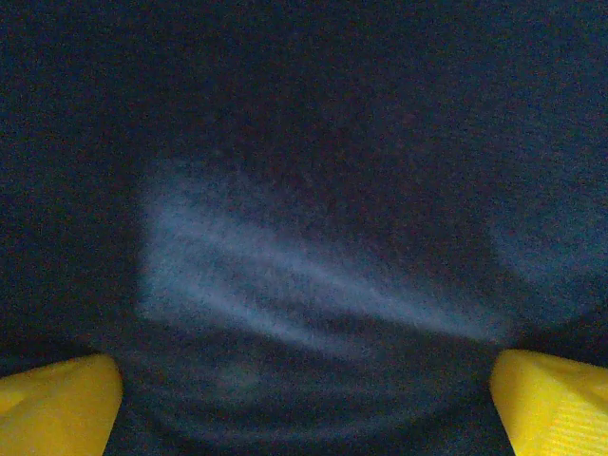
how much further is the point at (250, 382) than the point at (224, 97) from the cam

About 0.025 meters

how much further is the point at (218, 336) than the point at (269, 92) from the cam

About 0.020 meters

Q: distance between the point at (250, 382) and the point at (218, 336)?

About 0.016 meters

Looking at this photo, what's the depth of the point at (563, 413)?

About 0.068 meters

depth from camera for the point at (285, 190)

About 0.077 meters

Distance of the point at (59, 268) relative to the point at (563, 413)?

About 0.105 meters

